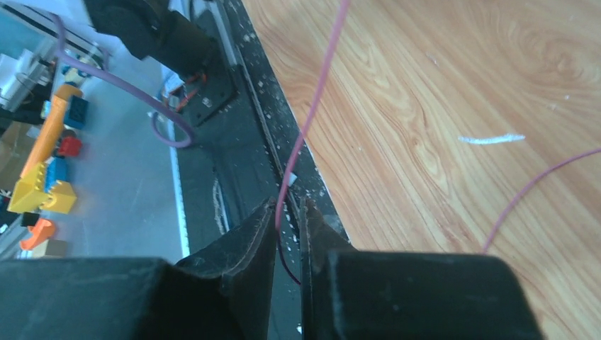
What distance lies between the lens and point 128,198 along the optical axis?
40.3cm

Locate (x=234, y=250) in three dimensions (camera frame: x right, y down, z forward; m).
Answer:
(-0.017, 0.022, 0.081)

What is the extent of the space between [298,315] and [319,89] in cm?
18.6

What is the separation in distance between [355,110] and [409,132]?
5.1 cm

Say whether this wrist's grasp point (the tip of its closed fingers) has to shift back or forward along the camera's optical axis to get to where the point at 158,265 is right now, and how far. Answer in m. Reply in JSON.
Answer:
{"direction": "back", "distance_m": 0.114}

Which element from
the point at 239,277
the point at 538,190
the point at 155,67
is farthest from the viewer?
the point at 155,67

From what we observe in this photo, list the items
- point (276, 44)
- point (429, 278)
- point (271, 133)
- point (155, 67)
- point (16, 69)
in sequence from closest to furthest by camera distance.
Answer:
point (429, 278)
point (271, 133)
point (276, 44)
point (155, 67)
point (16, 69)

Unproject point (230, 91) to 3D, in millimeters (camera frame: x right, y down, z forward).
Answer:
(-75, -87, 343)

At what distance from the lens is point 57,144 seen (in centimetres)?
60.4

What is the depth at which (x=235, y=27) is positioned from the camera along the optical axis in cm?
40.5

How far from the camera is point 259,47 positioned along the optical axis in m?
0.360

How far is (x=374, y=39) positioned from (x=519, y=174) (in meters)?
0.157

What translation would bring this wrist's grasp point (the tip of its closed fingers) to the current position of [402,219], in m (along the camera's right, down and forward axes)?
(0.075, 0.015, 0.049)

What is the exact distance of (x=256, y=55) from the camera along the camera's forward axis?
0.357 m

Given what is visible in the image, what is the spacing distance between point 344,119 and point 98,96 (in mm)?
573

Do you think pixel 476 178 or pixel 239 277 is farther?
pixel 476 178

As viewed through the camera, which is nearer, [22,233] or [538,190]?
[538,190]

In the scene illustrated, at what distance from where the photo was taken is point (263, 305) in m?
0.095

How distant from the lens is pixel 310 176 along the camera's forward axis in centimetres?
25.4

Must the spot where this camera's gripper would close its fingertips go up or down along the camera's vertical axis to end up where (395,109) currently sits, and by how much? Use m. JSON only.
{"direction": "up", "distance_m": 0.062}

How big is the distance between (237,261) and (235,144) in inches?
9.91

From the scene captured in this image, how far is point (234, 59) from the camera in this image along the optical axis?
37.2cm

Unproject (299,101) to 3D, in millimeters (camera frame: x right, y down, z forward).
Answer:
(2, -63, 287)

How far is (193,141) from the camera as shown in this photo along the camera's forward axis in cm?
35.4

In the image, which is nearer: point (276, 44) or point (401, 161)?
point (401, 161)

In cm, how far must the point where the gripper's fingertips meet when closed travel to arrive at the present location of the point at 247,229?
5.0
